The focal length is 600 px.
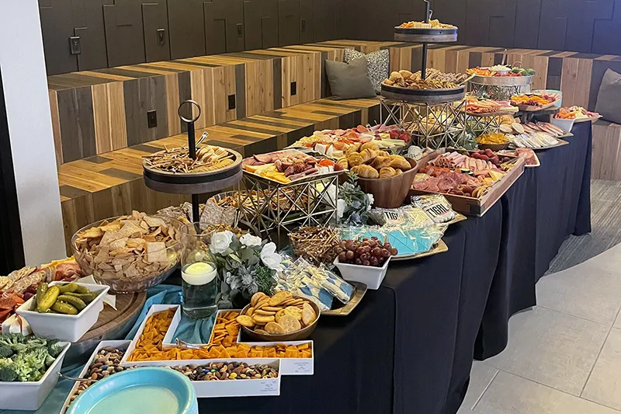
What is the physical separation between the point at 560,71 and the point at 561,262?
2443mm

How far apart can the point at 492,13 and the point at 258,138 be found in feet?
10.9

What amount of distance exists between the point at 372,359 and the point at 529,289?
5.24ft

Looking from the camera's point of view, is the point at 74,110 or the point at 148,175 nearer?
the point at 148,175

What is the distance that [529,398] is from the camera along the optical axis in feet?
7.25

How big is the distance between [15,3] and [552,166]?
232 cm

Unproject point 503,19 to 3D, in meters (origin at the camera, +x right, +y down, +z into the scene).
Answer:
(1.84, -1.79, 5.73)

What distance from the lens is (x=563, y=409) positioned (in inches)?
84.5

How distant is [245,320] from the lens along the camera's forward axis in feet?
3.94

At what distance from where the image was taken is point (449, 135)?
2643 millimetres

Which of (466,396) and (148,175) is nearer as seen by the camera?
(148,175)

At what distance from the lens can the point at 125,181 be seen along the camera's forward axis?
2771 mm

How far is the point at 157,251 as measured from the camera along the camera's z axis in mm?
1303

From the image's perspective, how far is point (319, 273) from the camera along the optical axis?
1423mm

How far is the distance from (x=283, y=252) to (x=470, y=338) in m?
0.93

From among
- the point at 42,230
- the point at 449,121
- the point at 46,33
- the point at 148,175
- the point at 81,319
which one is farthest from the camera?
the point at 46,33

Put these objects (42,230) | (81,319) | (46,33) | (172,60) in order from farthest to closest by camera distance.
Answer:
1. (172,60)
2. (46,33)
3. (42,230)
4. (81,319)

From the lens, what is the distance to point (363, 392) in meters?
1.39

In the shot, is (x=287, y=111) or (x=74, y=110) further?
(x=287, y=111)

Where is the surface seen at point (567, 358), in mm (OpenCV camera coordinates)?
(1052, 621, 2465)

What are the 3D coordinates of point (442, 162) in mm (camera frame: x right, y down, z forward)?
(527, -176, 2393)

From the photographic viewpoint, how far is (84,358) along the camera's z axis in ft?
3.77

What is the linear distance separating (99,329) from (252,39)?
424cm
